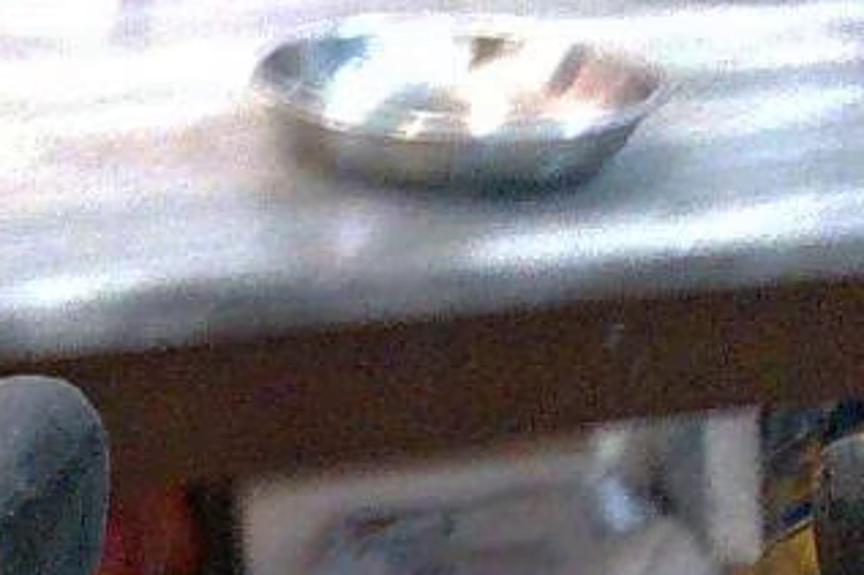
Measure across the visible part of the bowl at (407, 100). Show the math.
Actual size ≈ 13.9 cm
Edges: (256, 89), (642, 118)
Size in pixels = √((642 - 256)² + (118 - 89)²) = 387 px
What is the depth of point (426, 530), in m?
0.946
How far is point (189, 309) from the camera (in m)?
0.341
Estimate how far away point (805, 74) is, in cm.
55.8
